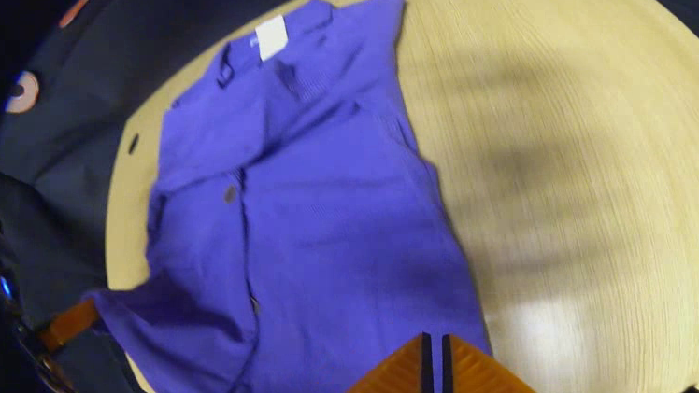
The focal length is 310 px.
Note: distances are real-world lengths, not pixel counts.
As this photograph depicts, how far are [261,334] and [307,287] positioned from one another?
0.07 metres

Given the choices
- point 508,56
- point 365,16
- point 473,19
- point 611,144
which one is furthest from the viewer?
point 365,16

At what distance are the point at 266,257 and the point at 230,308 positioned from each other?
73mm

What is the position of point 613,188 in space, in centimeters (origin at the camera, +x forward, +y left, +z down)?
(15.1, -18.3, -1.2)

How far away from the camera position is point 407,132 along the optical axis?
0.742ft

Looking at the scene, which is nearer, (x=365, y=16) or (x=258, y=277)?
(x=258, y=277)

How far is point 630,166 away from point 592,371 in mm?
178

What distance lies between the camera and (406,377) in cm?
9.3

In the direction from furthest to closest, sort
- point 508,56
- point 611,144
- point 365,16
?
point 365,16
point 508,56
point 611,144

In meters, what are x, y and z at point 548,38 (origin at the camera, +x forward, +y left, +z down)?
(0.206, -0.176, -0.183)

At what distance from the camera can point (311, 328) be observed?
210 mm

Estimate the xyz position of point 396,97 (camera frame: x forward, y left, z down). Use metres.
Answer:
(0.239, -0.036, -0.095)

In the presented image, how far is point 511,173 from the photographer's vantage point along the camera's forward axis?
18.9 cm

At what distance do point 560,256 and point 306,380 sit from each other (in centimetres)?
22.2

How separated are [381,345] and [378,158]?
15.7cm

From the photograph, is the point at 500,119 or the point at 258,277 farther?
the point at 258,277

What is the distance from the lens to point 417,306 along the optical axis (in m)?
0.18

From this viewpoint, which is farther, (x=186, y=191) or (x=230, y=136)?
(x=186, y=191)

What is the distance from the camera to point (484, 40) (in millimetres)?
233

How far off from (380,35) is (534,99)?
6.85 inches

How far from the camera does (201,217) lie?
0.990 feet

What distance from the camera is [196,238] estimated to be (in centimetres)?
29.9

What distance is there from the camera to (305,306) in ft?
0.71
